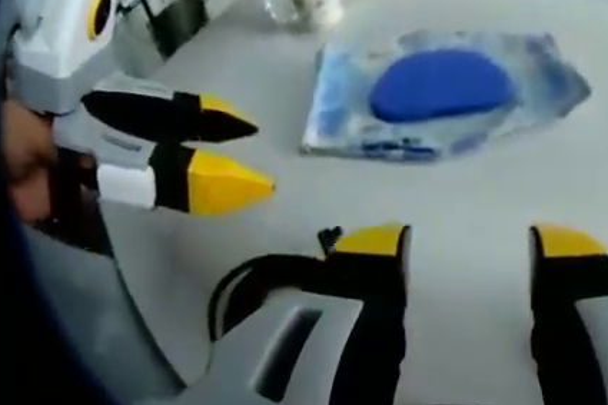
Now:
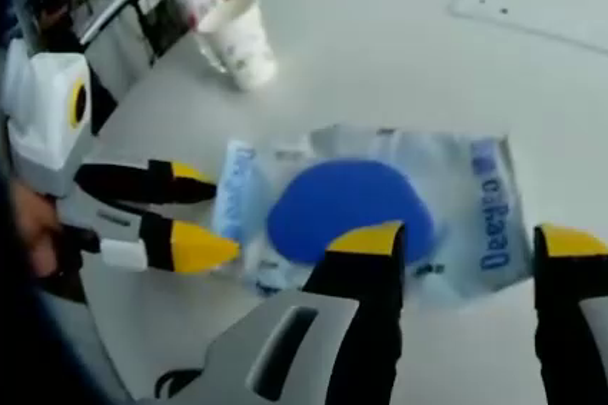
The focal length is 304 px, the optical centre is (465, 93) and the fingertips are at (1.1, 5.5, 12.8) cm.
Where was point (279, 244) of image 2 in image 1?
[385, 109]
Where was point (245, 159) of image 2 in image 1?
[340, 59]
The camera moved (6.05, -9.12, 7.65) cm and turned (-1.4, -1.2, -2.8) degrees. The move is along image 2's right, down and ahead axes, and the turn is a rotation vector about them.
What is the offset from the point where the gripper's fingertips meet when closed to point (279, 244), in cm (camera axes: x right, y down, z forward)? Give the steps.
Same point in image 1: (385, 109)
Lens distortion: too large to triangulate
Estimated depth ≈ 14.7 cm
Right of the camera ≈ -11.6 cm
Down from the camera ≈ 9.4 cm
Offset = (right, down, depth) - fingertips = (-11.6, 9.4, 14.7) - (1.1, 5.5, 12.8) = (-12.7, 3.9, 1.9) cm
Between the fingers? no
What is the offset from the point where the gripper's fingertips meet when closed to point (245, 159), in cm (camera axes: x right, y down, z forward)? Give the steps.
Same point in image 1: (340, 59)
Lens distortion: too large to triangulate
Estimated depth ≈ 18.1 cm
Right of the camera ≈ -16.6 cm
Down from the camera ≈ 5.0 cm
Offset = (right, down, depth) - fingertips = (-16.6, 5.0, 18.1) - (1.1, 5.5, 12.8) = (-17.7, -0.5, 5.3) cm
Between the fingers? no
